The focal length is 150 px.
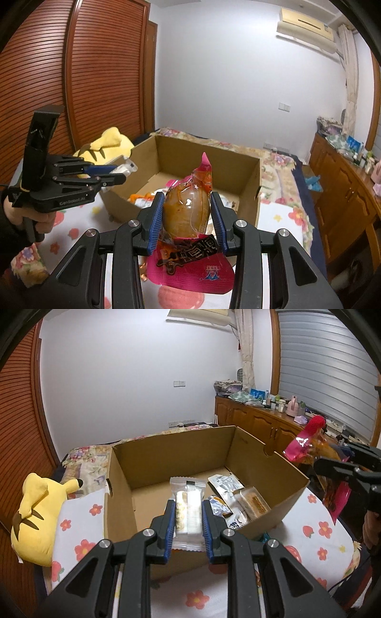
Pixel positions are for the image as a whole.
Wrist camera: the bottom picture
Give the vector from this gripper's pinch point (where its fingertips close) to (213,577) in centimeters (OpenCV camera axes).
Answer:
(3.8, 14.3, 5.2)

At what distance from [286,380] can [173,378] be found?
1.50 meters

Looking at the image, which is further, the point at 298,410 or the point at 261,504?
the point at 298,410

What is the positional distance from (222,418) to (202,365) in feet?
2.83

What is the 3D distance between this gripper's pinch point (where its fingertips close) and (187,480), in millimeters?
24

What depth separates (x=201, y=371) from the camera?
177.0cm

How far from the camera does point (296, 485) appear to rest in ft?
0.70

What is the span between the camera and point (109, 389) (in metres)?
1.44

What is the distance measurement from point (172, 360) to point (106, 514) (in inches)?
79.72

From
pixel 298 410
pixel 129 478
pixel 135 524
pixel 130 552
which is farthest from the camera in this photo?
pixel 298 410

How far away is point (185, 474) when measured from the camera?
1.239 ft

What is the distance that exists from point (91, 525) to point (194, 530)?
0.875 feet

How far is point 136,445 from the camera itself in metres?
0.29

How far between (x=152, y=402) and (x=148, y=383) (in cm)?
26.8

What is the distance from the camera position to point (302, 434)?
123mm

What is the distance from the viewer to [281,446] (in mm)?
1244

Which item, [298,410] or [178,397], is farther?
[178,397]

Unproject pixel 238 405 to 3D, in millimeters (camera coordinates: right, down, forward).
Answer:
(627, -783, 1679)

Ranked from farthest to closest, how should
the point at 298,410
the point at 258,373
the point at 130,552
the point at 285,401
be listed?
the point at 258,373, the point at 285,401, the point at 298,410, the point at 130,552

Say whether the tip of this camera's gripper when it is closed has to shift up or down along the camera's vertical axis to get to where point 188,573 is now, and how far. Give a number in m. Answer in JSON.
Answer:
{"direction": "down", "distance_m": 0.136}

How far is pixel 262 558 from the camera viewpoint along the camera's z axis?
63 millimetres

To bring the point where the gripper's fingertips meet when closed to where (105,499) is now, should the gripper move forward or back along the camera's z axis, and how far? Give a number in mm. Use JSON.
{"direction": "forward", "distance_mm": 27}

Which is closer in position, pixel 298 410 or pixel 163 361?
pixel 298 410

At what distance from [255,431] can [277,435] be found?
33.0 centimetres

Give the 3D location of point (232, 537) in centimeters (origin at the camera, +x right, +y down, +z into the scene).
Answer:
(2.5, 4.0, 7.4)

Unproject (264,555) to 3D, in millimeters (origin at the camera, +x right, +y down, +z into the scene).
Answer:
(42, 50, 62)

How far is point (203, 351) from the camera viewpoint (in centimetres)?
159.5
